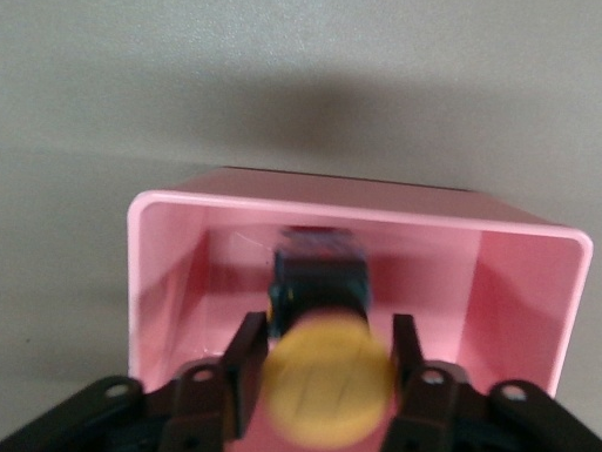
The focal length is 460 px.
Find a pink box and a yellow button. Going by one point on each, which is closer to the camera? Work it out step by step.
Pink box: at (488, 276), depth ≈ 21.2 cm
Yellow button: at (326, 393), depth ≈ 12.8 cm
Depths: 12.8 < 21.2
Answer: yellow button
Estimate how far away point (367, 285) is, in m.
0.165
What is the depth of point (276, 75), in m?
0.196
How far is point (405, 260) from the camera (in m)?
0.220
